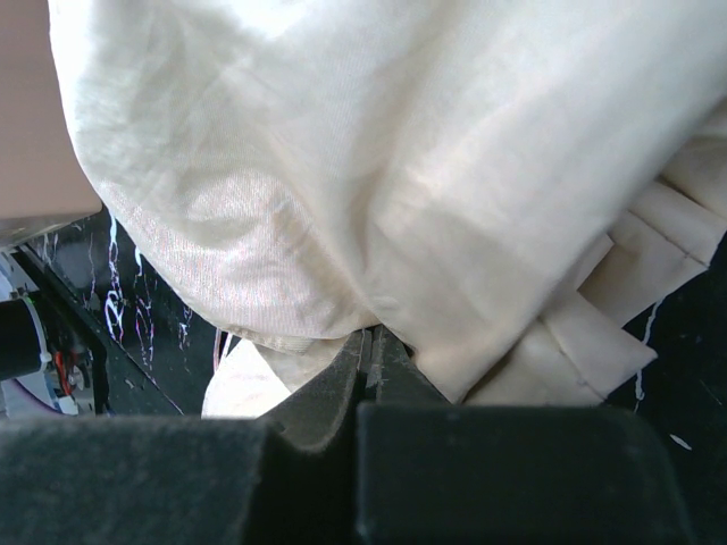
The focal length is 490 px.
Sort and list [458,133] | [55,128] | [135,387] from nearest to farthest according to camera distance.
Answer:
[458,133]
[55,128]
[135,387]

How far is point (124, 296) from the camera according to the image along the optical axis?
307 millimetres

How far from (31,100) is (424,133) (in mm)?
272

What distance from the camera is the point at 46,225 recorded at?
1.112 ft

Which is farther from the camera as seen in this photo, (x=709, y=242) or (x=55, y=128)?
(x=55, y=128)

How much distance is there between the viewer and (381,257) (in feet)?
0.395

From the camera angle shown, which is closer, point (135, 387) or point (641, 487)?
point (641, 487)

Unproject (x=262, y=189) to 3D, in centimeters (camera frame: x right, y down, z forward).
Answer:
(-2.7, -2.3, 13.6)

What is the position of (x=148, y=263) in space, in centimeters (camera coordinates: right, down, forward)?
(-11.5, -0.5, 27.4)

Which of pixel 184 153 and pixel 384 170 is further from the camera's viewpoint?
pixel 184 153

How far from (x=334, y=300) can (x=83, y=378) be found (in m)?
0.319

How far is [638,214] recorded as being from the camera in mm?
93

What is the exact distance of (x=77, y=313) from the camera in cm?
38.1

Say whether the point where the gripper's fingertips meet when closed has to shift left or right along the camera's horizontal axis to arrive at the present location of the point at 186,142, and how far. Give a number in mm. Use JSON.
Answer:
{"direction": "left", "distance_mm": 52}

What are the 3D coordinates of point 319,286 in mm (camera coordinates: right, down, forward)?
(-11, 4, 135)

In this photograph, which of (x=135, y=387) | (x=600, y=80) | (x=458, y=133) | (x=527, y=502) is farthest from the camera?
(x=135, y=387)

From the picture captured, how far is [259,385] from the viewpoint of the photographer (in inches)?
6.35

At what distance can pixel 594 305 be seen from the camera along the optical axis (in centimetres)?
10.1

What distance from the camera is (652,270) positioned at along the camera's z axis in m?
0.094

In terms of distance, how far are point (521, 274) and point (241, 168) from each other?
8.1 cm

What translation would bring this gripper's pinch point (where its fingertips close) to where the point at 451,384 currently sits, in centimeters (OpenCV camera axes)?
(1.8, 0.7, -3.4)

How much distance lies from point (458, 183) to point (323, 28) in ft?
0.147

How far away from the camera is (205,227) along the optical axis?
144 mm

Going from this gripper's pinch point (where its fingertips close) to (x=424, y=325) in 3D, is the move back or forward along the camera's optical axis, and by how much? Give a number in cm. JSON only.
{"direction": "back", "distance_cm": 3.1}

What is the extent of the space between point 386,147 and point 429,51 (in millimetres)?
22

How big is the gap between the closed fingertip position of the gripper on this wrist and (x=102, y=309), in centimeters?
25.6

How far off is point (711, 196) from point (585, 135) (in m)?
0.026
